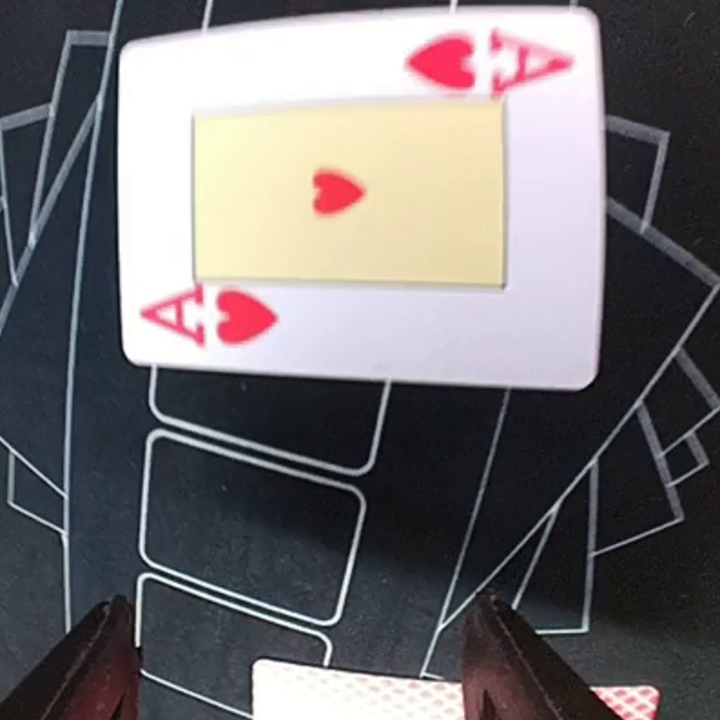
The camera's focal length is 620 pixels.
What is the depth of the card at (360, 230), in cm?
10.8
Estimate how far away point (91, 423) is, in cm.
12.7
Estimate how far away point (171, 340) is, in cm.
11.8
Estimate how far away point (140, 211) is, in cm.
11.6
